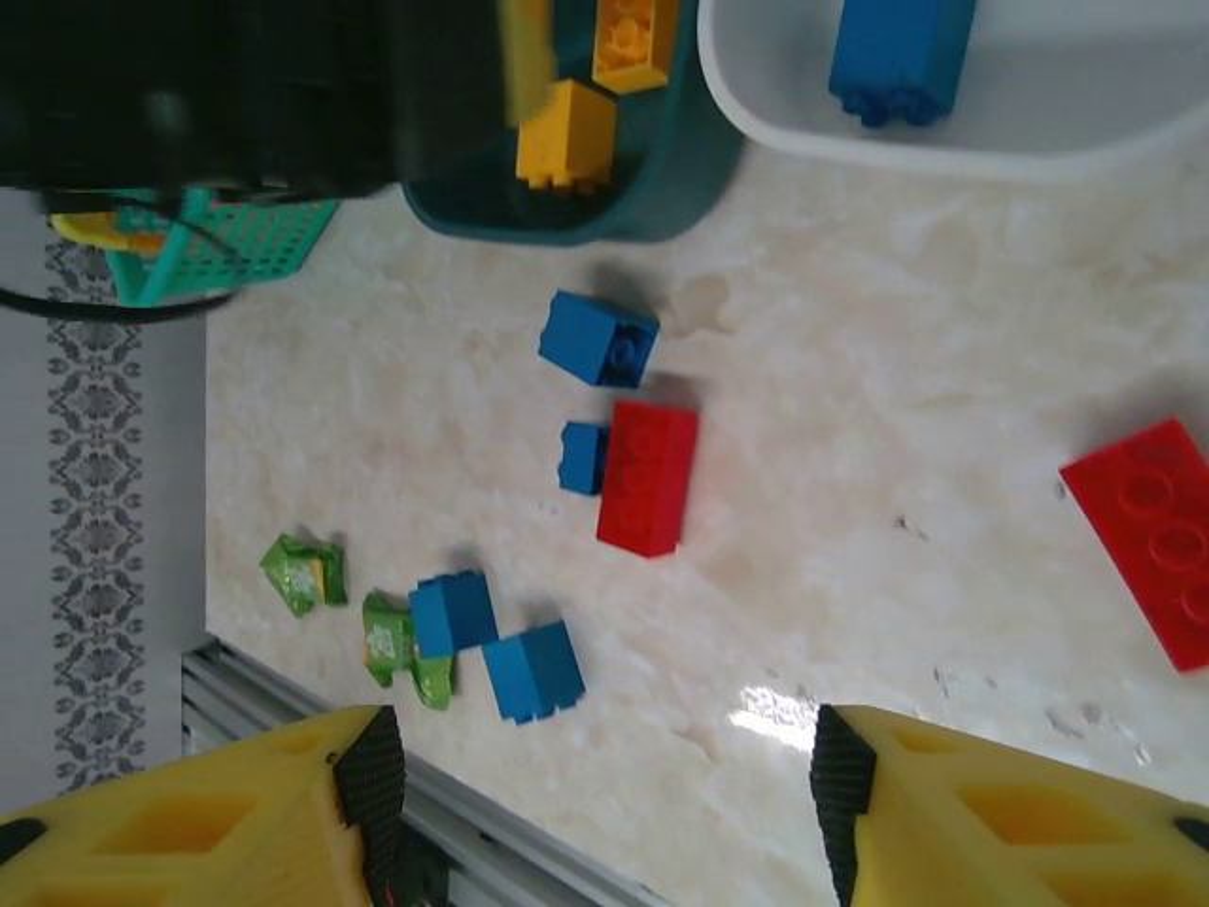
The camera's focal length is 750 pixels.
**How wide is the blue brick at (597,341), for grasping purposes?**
3.3 centimeters

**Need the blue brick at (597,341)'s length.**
4.9 centimeters

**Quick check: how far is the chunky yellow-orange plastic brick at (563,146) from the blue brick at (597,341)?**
8.7 centimeters

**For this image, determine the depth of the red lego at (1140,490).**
20.6 centimeters

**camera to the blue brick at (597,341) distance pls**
32.0 centimeters

